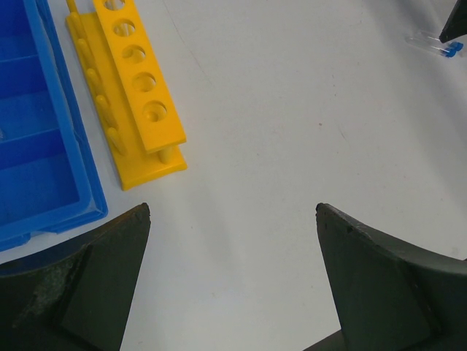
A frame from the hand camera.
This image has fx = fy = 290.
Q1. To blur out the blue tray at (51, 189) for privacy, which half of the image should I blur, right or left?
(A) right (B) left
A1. B

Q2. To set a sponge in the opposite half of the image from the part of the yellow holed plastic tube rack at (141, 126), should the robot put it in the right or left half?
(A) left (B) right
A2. B

